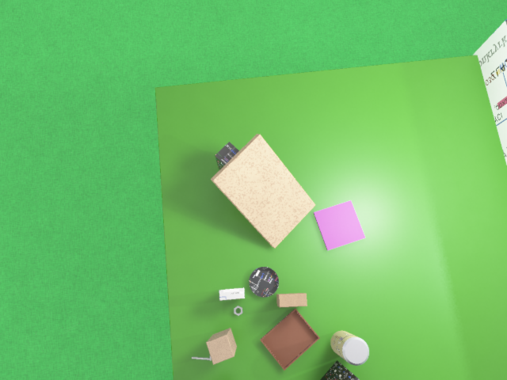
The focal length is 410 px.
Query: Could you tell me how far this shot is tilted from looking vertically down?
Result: approx. 13°
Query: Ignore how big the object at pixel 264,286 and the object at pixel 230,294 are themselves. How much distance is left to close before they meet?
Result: approx. 1.4 centimeters
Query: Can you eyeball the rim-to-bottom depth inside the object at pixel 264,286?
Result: approx. 0.9 centimeters
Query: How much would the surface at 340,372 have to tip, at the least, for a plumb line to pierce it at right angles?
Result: approx. 90°
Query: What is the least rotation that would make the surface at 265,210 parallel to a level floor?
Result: approx. 35°
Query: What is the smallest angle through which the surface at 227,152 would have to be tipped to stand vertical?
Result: approx. 90°
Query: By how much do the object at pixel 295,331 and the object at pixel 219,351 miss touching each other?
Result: approx. 5.5 centimeters
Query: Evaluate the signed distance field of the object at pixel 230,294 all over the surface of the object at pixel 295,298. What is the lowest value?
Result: approx. 7.4 centimeters
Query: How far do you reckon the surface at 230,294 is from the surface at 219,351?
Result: approx. 12.9 centimeters
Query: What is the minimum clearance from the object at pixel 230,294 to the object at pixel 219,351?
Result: approx. 6.4 centimeters
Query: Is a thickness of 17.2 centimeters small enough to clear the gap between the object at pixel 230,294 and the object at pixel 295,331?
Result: no
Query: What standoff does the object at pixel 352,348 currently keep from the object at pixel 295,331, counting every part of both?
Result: approx. 2.6 centimeters
